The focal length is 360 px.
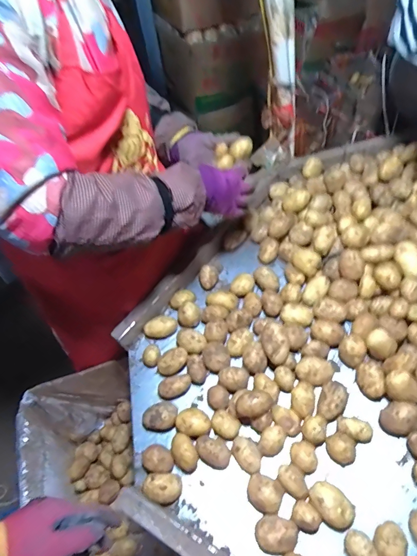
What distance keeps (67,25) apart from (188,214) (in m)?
0.283

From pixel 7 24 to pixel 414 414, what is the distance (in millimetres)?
716

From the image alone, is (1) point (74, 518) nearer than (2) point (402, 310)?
Yes

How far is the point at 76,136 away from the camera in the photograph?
1.575 feet

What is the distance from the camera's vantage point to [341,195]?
2.644ft

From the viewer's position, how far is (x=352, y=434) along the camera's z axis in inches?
21.36

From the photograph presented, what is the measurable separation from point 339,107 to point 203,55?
1.716ft

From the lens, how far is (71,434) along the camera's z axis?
89.1 centimetres

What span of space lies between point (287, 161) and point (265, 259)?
10.87 inches

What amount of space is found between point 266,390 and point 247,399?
4.3 cm

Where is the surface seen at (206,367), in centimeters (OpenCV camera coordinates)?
(-0.3, 15.8, 63.7)

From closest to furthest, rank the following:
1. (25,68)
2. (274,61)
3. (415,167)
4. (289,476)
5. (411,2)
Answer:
(25,68) < (289,476) < (411,2) < (274,61) < (415,167)

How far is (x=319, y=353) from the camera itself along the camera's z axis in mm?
627

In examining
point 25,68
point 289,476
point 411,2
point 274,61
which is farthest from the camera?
point 274,61

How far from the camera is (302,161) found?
877 millimetres

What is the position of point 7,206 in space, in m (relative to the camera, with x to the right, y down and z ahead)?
(-0.227, -0.081, 0.407)

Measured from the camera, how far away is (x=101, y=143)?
1.667 feet

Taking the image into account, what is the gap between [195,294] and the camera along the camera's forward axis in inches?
29.47

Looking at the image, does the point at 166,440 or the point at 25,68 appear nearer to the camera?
the point at 25,68

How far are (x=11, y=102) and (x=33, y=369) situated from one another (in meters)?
1.635

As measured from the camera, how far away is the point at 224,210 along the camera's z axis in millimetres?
651

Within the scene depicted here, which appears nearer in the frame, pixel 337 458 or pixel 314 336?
pixel 337 458

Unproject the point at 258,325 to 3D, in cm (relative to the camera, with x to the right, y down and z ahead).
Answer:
(9.2, 8.7, 66.2)
